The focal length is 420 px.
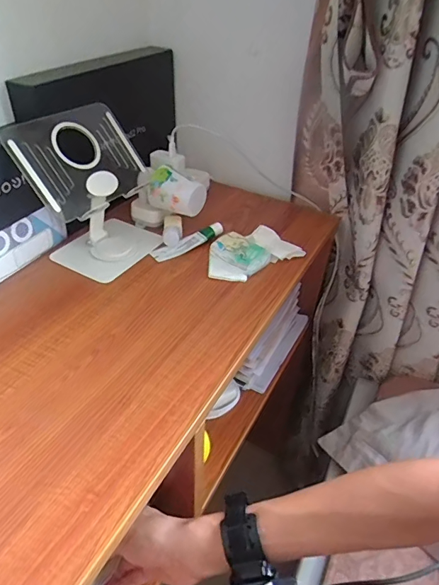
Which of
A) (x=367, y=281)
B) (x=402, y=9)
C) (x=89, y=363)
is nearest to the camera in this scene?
(x=89, y=363)

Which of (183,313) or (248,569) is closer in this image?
(248,569)

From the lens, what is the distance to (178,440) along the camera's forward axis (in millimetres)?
380

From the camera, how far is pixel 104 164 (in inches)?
22.16

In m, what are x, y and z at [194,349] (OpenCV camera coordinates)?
(-0.028, 0.063, 0.468)

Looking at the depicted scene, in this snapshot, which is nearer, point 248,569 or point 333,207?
point 248,569

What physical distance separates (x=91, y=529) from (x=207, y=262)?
1.176 feet

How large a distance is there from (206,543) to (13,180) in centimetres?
44.8

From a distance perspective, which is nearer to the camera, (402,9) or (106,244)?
(402,9)

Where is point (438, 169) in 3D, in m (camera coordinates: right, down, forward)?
(0.279, -0.157, 0.536)

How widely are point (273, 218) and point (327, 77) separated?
228 mm

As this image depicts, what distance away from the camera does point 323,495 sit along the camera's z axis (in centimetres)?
39.8

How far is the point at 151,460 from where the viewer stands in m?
0.363

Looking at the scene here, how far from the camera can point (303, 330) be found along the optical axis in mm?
832

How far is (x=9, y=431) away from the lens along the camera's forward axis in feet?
1.245

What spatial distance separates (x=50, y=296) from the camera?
0.521 metres

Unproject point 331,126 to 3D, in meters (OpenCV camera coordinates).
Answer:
(0.162, -0.242, 0.611)

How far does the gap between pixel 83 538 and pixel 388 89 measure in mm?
623

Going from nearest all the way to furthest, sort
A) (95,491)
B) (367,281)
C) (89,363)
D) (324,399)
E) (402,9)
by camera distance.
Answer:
(95,491), (89,363), (402,9), (367,281), (324,399)

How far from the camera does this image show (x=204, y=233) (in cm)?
62.9

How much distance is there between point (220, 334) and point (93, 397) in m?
0.153

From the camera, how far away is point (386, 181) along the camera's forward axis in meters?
0.587

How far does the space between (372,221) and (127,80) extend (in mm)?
485
